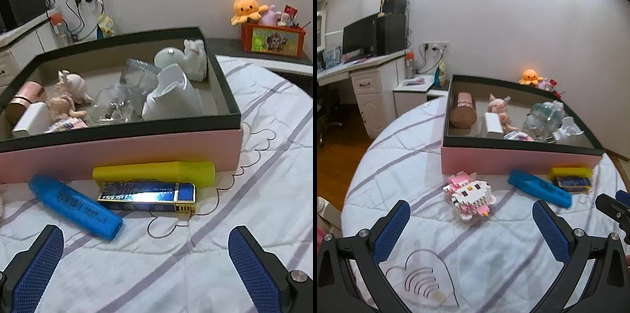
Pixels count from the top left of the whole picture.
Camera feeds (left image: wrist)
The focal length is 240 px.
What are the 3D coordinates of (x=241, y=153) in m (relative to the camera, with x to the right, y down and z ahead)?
(0.079, -0.003, 0.210)

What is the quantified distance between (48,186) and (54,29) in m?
1.358

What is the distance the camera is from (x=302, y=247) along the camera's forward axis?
0.140 meters

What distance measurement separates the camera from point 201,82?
0.297m

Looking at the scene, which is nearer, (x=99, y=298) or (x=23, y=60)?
(x=99, y=298)

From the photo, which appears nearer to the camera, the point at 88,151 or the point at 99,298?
the point at 99,298

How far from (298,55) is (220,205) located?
1.189m

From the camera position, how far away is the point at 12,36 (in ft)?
2.911

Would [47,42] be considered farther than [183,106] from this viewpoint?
Yes

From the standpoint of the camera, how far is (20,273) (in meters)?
0.068

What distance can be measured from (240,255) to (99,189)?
14.1 centimetres

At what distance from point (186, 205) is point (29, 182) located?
0.486ft

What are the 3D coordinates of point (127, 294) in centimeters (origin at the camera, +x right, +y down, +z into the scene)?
(-1.8, 9.3, 13.9)

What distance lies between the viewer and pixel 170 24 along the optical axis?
1.212m

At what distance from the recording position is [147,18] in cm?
120.3

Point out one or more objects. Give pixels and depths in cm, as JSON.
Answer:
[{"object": "blue-and-gold lighter", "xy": [146, 196], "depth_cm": 18.1}, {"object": "pink box", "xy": [110, 152], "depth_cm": 18.8}, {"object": "yellow highlighter", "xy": [152, 174], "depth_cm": 18.8}, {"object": "orange toy bin", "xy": [274, 37], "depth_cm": 95.4}, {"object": "blue highlighter", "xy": [76, 209], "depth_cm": 18.1}]

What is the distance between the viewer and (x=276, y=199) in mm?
171

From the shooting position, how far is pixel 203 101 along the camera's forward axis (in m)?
0.270
